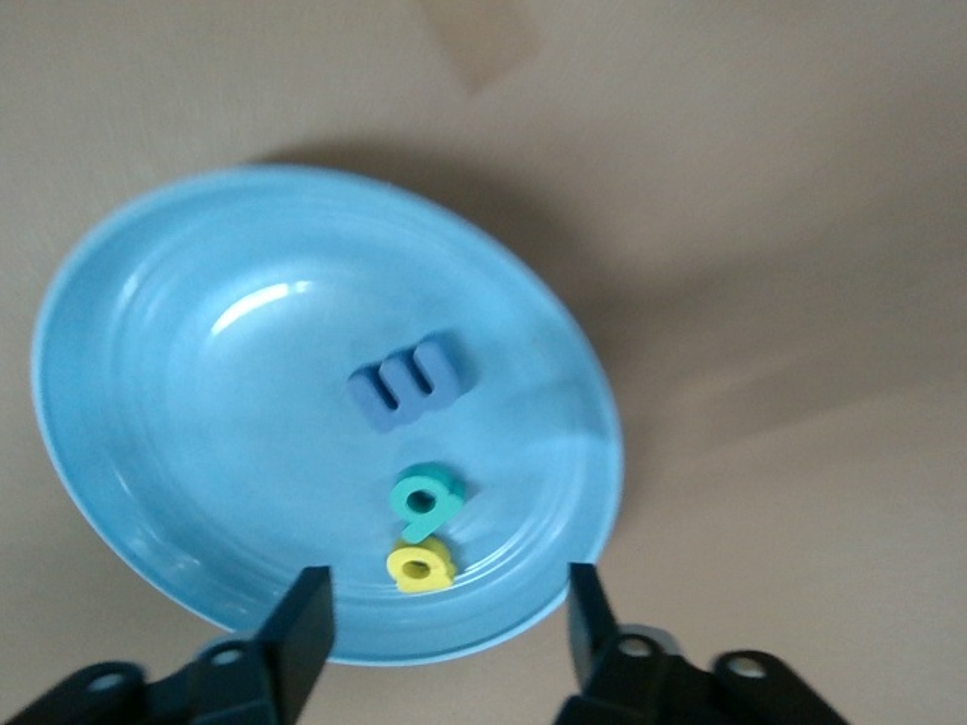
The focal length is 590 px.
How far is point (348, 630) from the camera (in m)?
0.246
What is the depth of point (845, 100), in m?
0.155
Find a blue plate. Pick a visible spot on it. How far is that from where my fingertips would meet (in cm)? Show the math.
Where the fingertips would meet: at (451, 590), depth ≈ 16.4 cm
Blue plate: at (209, 325), depth ≈ 19.9 cm
Ahead = object depth - fingertip depth = 19.9 - 16.4 = 3.5 cm
Right of the fingertips ≈ -8.5 cm
Down from the fingertips ≈ -7.7 cm
Distance = √(ahead² + right² + down²) = √(3.5² + (-8.5)² + (-7.7)²) = 12.0 cm
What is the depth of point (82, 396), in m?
0.200
